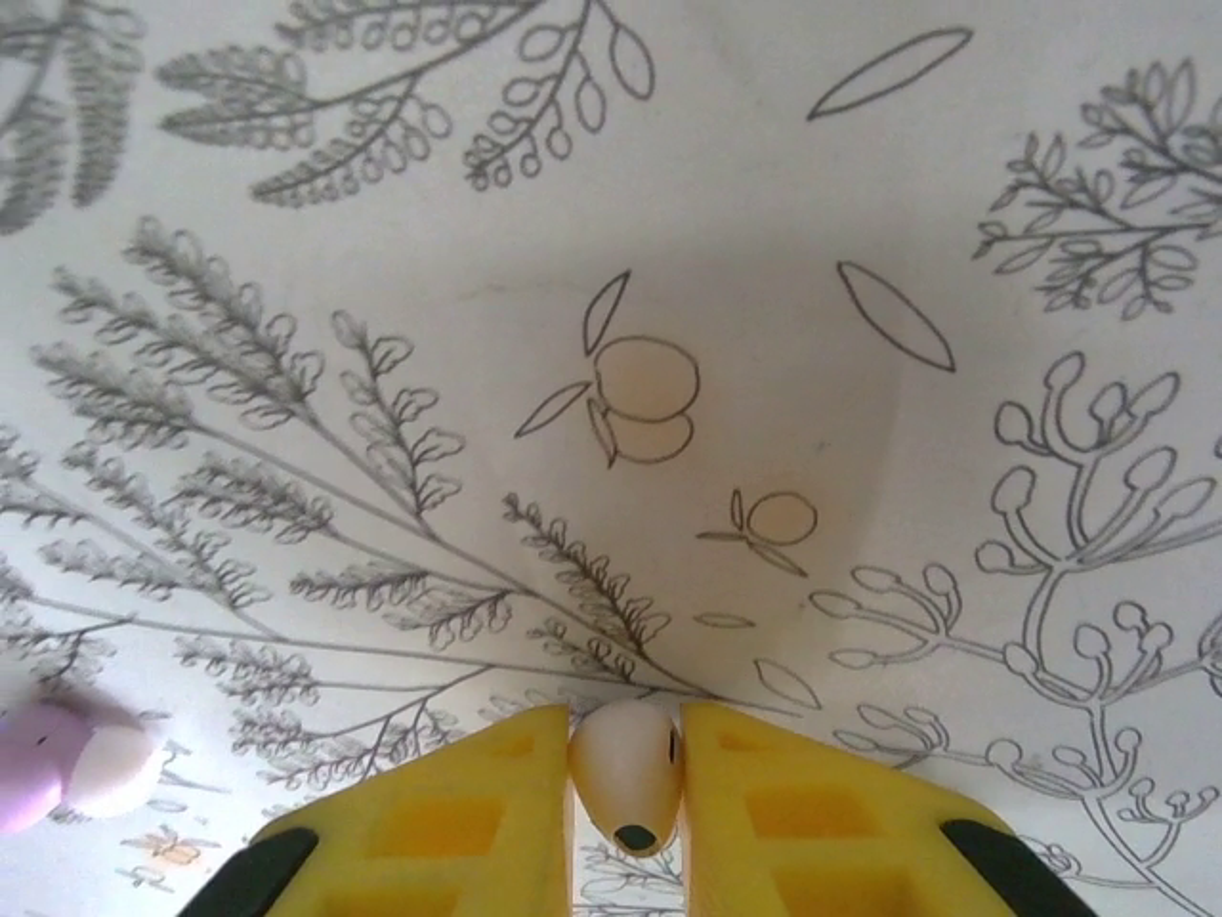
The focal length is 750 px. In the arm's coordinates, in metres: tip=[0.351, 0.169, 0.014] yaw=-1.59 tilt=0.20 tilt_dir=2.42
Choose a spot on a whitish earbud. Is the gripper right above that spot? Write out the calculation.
Whitish earbud: pixel (625, 749)
Spot straight below the gripper: (626, 742)
Error right in the image ≈ 0.001 m
Error up in the image ≈ 0.006 m
Image right, in the arm's axes = (cos(yaw), sin(yaw)) = (cos(-1.59), sin(-1.59)) = (-0.019, -1.000)
Image up, in the arm's axes = (-sin(yaw), cos(yaw)) = (1.000, -0.019)
Move = error right × image right + error up × image up = 0.001 × (-0.019, -1.000) + 0.006 × (1.000, -0.019) = (0.006, -0.001) m
New position = tip + move = (0.351, 0.169) + (0.006, -0.001) = (0.357, 0.168) m
Distance to move = √(0.006² + (-0.001)²) = 0.006 m
Lined up (within 0.02 m)? 0.006 < 0.02, so yes
